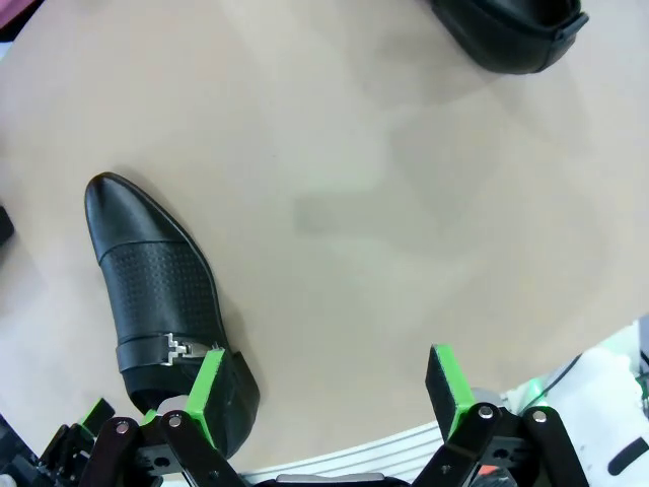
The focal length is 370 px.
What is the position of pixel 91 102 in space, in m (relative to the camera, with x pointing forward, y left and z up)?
(0.272, 0.213, 0.135)

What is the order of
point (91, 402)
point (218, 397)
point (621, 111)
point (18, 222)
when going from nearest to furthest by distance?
point (218, 397), point (621, 111), point (18, 222), point (91, 402)

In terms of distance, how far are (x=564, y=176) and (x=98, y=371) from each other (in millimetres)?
538

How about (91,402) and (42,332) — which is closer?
(42,332)

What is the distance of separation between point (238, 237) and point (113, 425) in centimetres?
22.5

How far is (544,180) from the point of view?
253 mm

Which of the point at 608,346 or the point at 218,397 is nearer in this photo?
the point at 218,397

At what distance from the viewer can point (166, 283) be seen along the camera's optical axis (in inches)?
10.57

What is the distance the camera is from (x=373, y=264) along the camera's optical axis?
0.964 feet

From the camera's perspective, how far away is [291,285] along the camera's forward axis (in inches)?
12.17

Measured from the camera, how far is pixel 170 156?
282mm

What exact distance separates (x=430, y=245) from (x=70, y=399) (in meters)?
0.527

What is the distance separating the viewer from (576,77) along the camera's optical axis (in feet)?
0.722

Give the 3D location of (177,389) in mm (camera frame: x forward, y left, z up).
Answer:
(251, 111, -105)

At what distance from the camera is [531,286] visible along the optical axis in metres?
0.283

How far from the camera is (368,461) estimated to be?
1.849 feet

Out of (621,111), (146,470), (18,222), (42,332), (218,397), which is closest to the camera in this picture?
(146,470)

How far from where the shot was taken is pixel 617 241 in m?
0.258

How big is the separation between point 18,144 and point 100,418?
0.996 feet

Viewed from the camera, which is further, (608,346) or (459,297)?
(608,346)

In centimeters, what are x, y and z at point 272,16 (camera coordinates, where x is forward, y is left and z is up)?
(23.6, 3.9, 17.5)

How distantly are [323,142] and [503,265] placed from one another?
0.575ft

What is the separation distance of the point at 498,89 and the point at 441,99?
0.150 feet
